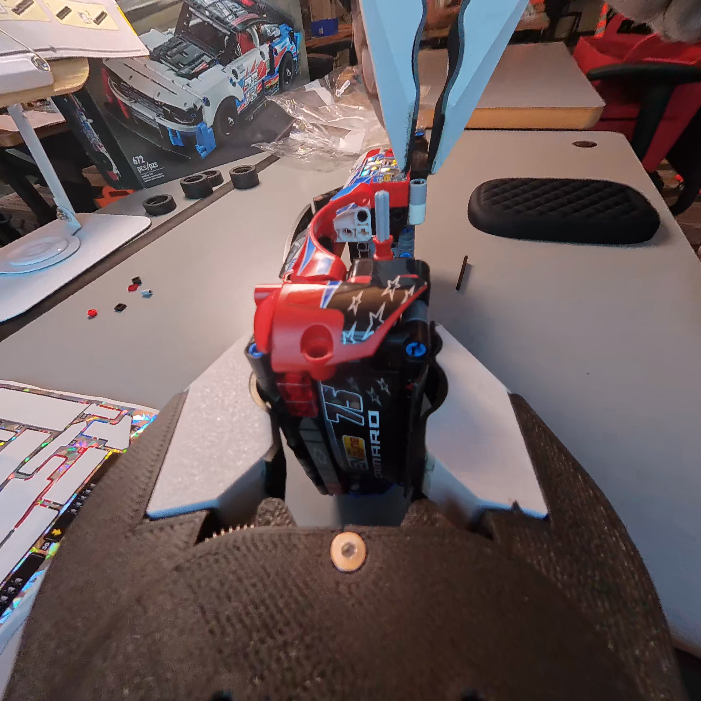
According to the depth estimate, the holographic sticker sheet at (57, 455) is 18.4 centimetres from the camera.
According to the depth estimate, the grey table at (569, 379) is 20.1 centimetres from the camera.
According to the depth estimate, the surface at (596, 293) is 25.5 centimetres from the camera.
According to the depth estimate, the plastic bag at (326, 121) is 50.1 centimetres from the camera.
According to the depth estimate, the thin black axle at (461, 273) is 27.8 centimetres from the camera.
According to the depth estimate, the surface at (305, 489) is 16.6 centimetres from the camera.
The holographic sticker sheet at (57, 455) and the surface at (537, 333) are 34.2 centimetres apart.
